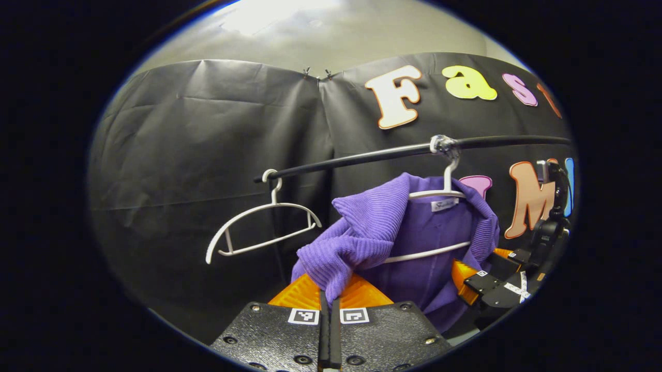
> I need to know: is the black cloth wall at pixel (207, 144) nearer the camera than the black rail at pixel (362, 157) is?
no
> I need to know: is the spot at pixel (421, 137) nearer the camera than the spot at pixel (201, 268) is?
no
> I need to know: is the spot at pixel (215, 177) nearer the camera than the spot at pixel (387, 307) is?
no
